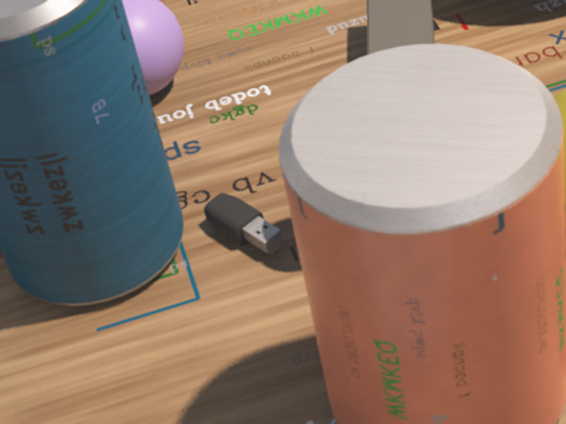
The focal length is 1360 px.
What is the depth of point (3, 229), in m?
0.459
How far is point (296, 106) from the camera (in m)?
0.368
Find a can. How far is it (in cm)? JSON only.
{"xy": [432, 237], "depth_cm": 33.0}
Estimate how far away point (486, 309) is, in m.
0.351
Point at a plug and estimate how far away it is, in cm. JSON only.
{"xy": [242, 223], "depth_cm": 48.2}
